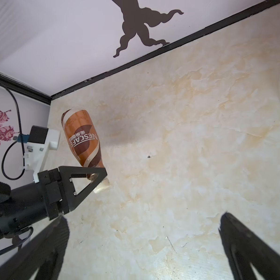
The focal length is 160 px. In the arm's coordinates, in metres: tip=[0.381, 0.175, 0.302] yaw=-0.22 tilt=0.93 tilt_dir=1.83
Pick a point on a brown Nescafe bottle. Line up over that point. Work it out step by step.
Brown Nescafe bottle: pixel (81, 138)
Spot straight below the gripper: (214, 198)
Offset right in the image ~ -0.196 m
Offset up in the image ~ 0.106 m
Image right, in the arm's axes = (cos(yaw), sin(yaw)) = (cos(-0.22), sin(-0.22)) = (0.976, -0.218)
Image up, in the arm's axes = (-sin(yaw), cos(yaw)) = (0.218, 0.976)
Move = offset right * image right + offset up * image up = -0.196 * (0.976, -0.218) + 0.106 * (0.218, 0.976) = (-0.168, 0.146) m
New position = tip + move = (0.381, 0.175) + (-0.168, 0.146) = (0.213, 0.321) m
Distance to move = sqrt((-0.168)**2 + 0.146**2) = 0.223 m
Lined up to begin with (within 0.02 m)? 0.223 >= 0.02, so no
